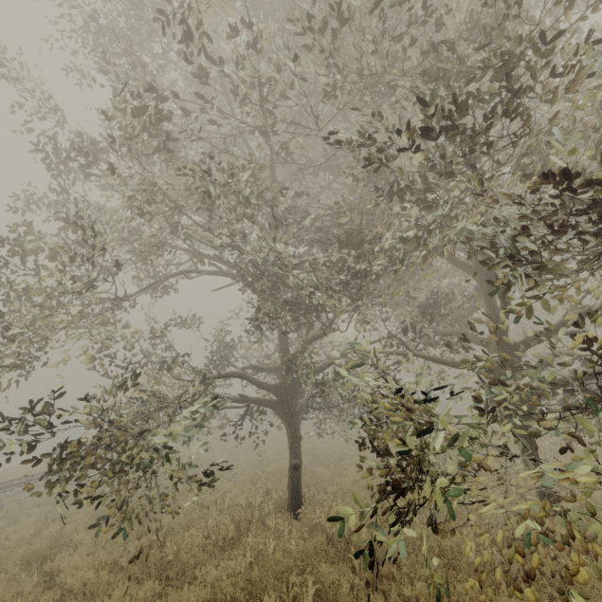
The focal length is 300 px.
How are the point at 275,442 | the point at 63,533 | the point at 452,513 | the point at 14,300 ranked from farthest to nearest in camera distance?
the point at 275,442 > the point at 63,533 > the point at 14,300 > the point at 452,513

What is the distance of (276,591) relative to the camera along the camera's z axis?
5084mm

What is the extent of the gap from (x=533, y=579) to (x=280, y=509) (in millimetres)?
7193

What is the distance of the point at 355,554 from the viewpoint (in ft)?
10.1

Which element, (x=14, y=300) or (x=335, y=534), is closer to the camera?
(x=335, y=534)

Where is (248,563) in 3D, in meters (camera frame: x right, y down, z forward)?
(-0.98, 4.93, 5.68)

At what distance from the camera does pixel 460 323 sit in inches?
309

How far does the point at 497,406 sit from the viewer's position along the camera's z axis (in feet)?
14.0

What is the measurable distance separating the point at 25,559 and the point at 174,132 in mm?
11495

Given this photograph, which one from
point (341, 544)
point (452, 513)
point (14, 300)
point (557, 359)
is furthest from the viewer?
point (557, 359)

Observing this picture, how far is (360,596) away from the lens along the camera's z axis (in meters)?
4.63

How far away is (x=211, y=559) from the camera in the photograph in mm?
6035

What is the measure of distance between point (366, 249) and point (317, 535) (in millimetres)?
6332

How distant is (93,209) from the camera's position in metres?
9.20

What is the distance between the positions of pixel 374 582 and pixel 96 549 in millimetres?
6873

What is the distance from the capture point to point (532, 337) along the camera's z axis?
6.35 metres

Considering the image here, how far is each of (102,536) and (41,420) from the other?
16.3 feet

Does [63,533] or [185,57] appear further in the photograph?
[63,533]

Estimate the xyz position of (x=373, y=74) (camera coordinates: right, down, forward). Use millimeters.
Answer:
(1174, -3638, 4881)

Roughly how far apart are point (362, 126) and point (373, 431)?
4.57m

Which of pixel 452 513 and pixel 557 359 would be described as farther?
pixel 557 359

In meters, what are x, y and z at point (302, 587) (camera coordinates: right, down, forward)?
(0.03, 4.21, 4.44)
